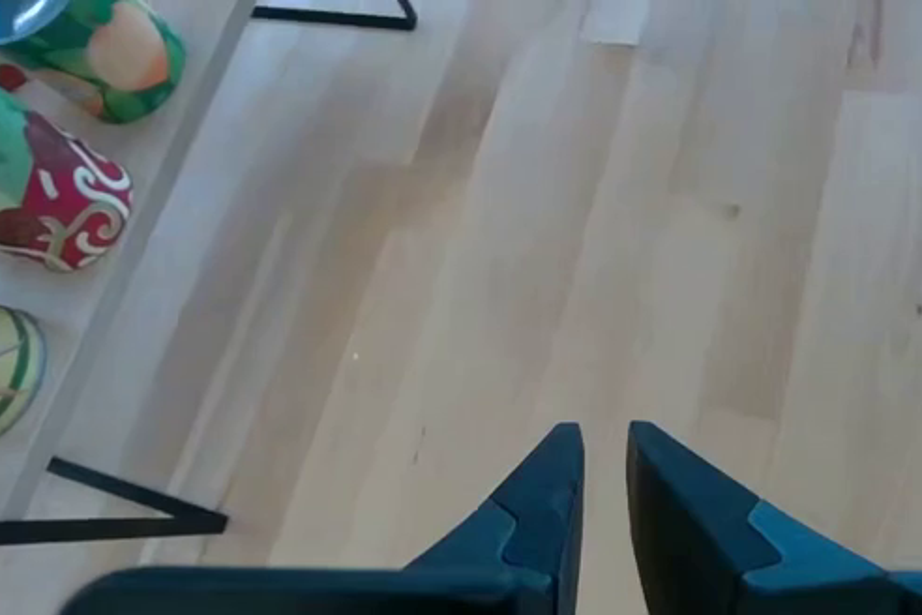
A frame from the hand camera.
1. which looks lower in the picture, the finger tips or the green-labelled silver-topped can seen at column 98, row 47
the finger tips
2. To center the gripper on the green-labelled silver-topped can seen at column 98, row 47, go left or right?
left
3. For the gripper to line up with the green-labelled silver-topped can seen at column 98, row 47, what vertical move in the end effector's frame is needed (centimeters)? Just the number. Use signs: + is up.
8.9
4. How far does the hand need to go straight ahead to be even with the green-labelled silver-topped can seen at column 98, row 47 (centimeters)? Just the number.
20.7
